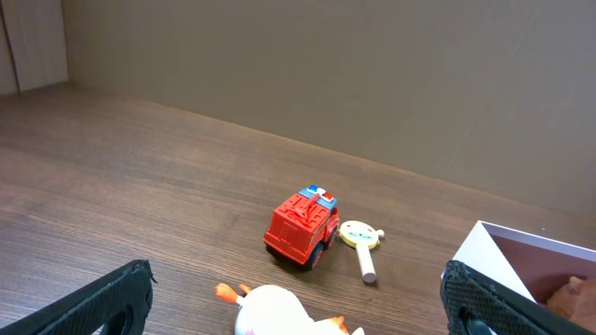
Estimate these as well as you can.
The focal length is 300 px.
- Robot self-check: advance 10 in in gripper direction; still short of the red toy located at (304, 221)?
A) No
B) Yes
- A)
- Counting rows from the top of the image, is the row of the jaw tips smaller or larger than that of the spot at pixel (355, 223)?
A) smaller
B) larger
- B)
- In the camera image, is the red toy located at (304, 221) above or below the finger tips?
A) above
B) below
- A)
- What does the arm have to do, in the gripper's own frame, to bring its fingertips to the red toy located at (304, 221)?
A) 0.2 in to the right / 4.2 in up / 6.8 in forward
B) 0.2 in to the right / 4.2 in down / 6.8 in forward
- B)
